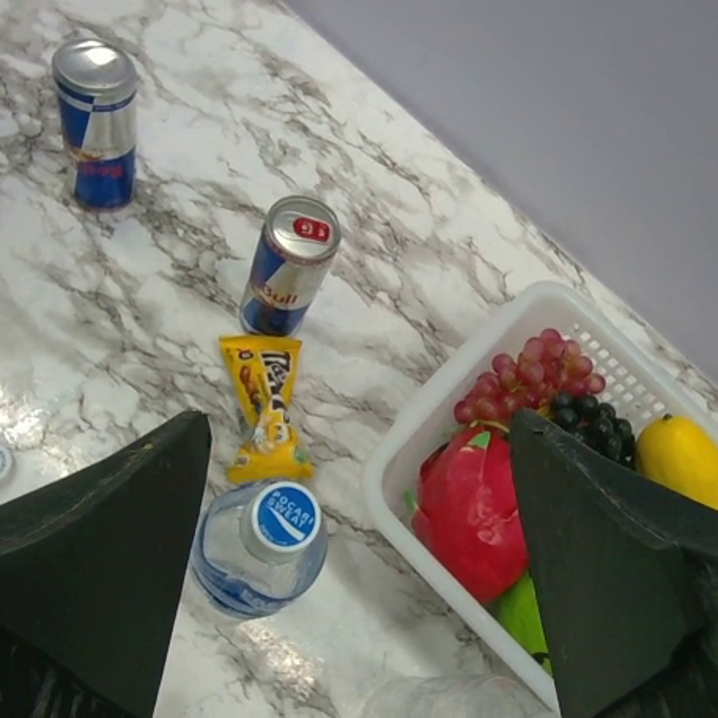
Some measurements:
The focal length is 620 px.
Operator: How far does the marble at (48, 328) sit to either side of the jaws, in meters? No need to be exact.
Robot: Left by 0.24m
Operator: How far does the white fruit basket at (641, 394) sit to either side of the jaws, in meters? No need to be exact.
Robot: Right by 0.22m
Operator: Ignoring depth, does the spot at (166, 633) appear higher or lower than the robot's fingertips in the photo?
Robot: Lower
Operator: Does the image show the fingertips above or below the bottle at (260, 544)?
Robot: Above
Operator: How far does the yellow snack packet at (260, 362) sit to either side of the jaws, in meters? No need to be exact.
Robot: Left by 0.09m
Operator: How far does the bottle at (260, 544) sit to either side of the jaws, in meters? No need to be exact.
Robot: Left by 0.04m
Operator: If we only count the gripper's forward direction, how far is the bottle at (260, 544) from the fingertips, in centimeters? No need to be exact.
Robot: ~2cm
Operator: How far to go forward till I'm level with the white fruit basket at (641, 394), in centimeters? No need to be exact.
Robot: ~22cm
